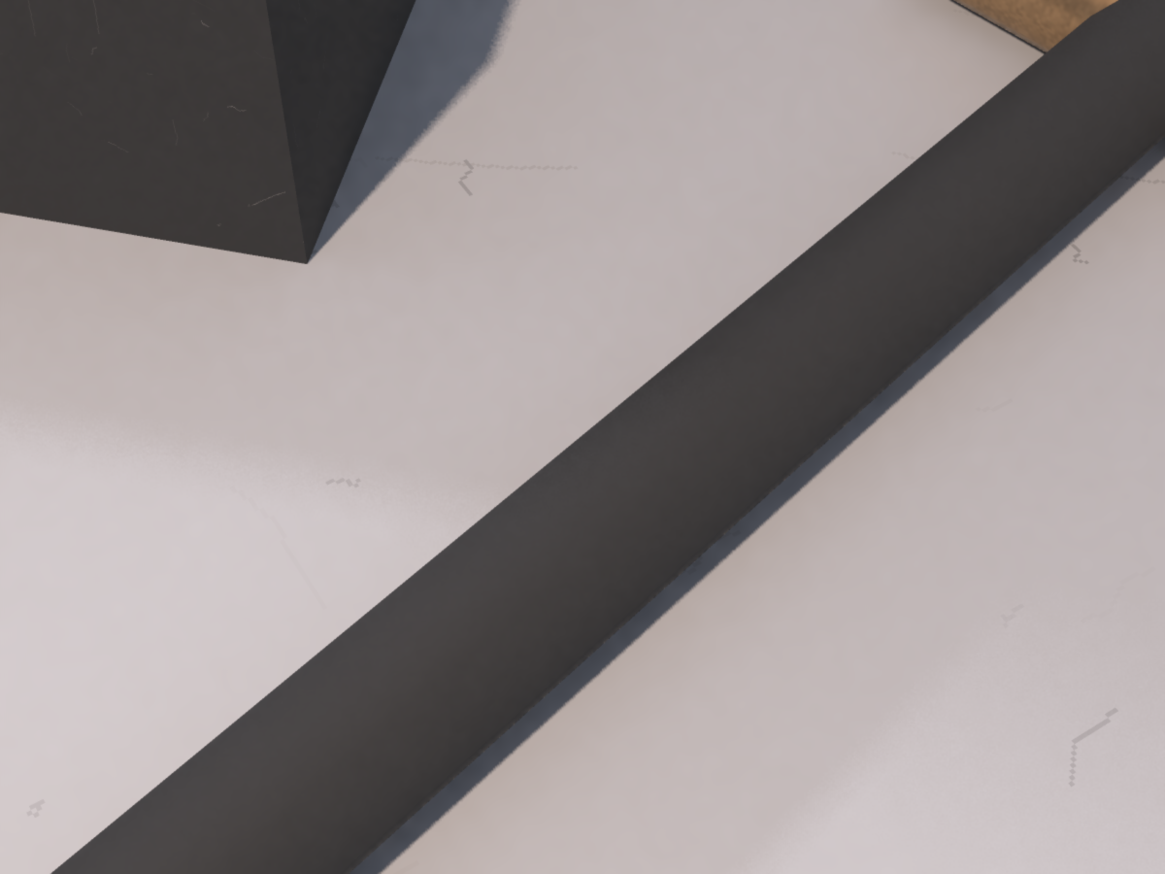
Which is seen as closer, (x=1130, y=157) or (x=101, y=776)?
(x=101, y=776)

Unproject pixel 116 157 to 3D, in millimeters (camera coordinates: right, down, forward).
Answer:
(-78, -46, 308)

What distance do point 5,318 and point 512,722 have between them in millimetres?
120

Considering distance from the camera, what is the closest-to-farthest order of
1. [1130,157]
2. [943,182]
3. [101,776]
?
[101,776]
[943,182]
[1130,157]

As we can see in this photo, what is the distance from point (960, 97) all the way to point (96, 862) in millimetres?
212

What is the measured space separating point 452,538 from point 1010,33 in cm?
15.7

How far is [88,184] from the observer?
1.034 ft

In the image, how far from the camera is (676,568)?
266mm

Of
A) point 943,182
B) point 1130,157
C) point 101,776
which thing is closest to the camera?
point 101,776

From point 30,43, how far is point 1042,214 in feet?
0.54

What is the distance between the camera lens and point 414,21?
35.8 centimetres

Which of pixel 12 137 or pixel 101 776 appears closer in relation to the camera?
pixel 101 776

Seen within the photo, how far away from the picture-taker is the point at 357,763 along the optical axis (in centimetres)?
23.6

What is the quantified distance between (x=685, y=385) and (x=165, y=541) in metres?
0.08

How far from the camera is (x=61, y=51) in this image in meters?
0.29

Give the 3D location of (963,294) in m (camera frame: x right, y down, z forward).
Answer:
(0.061, -0.023, 0.295)

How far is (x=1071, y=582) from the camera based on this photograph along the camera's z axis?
282 millimetres

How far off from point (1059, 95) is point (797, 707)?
0.12 metres

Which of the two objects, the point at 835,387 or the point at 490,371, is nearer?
the point at 835,387

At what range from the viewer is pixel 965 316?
30.3cm

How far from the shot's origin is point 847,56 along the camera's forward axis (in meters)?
0.35

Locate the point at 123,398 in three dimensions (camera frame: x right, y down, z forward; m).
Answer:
(-0.075, -0.006, 0.301)

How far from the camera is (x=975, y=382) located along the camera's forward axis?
0.30 m
